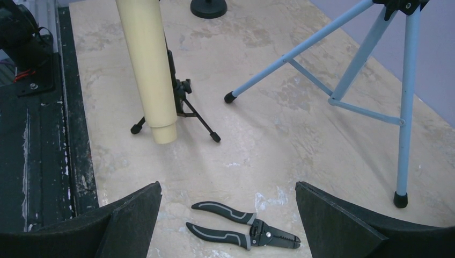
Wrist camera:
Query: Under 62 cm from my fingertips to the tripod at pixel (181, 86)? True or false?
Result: True.
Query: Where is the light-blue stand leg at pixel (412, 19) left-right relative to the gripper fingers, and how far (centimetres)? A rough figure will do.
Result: 23 cm right.
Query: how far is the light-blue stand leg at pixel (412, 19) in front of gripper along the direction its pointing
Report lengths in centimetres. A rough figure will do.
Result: ~22 cm.
